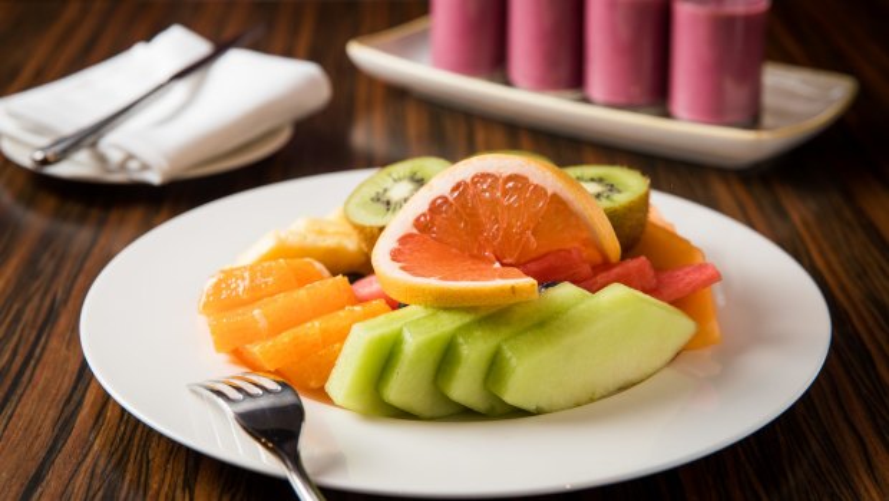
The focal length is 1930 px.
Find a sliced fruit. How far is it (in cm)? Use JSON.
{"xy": [486, 233], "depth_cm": 71.5}
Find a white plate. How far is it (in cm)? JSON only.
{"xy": [612, 125], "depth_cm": 94.7}
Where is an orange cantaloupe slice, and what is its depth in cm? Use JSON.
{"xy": [308, 345], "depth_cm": 68.5}
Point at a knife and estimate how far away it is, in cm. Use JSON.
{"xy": [119, 114], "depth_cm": 93.5}
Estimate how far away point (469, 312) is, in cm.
67.1
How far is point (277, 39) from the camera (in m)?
1.168
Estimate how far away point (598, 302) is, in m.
0.674
